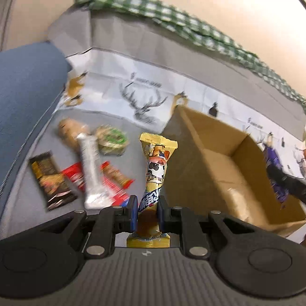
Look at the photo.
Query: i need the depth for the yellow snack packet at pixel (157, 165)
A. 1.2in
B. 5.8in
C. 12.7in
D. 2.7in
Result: B
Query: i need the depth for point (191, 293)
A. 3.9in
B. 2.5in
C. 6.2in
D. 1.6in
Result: D
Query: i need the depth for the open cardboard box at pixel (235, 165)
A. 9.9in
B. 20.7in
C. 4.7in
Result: B
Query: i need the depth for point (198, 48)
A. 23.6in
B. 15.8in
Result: A
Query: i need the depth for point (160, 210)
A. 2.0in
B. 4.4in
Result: B
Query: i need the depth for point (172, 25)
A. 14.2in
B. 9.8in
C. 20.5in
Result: C
